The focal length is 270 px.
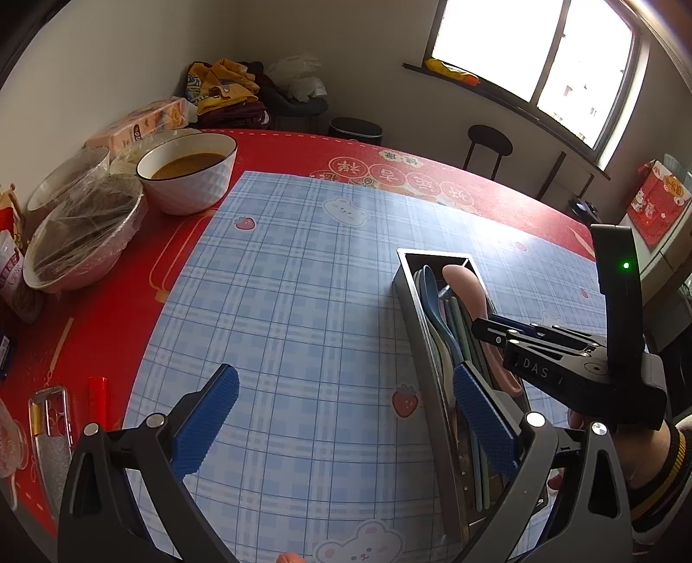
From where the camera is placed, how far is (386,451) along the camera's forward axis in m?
0.183

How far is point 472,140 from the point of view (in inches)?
41.07

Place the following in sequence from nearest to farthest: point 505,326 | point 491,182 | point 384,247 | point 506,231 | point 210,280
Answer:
point 505,326 < point 210,280 < point 384,247 < point 506,231 < point 491,182

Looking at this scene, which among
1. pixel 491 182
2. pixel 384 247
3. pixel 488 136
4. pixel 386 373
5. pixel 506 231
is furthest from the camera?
pixel 488 136

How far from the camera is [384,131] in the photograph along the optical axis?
1104 mm

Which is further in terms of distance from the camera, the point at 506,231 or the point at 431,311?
the point at 506,231

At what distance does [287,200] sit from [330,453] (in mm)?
316

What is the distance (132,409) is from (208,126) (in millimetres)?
690

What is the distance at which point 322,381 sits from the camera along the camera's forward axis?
213 millimetres

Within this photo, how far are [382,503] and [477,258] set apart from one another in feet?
1.087

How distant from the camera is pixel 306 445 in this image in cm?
17.7

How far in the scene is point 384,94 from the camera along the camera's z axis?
3.167 feet

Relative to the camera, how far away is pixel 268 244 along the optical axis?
0.298 m

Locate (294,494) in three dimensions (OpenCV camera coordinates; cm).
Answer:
(-3.6, 15.3, 15.1)

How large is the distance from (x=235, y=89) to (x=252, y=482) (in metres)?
0.904

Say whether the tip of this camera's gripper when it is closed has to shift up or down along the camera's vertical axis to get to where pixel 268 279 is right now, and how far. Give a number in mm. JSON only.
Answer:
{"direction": "up", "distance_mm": 43}

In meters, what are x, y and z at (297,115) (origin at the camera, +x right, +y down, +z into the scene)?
(-0.174, -0.641, 0.834)

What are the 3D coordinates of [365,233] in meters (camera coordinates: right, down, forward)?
(0.027, -0.070, 0.337)

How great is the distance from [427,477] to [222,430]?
6.68 inches

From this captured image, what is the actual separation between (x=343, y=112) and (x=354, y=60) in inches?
10.63

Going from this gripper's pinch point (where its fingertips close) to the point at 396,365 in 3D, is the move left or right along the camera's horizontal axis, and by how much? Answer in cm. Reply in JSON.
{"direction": "right", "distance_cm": 4.8}

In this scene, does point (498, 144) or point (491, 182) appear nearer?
point (491, 182)

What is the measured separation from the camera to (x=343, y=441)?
0.604 feet

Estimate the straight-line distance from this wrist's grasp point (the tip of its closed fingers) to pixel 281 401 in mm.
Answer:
100

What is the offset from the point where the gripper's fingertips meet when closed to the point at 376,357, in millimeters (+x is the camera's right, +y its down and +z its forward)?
(30, 28, 104)

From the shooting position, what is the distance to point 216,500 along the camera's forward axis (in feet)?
0.439

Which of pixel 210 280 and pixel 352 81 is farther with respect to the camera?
pixel 352 81
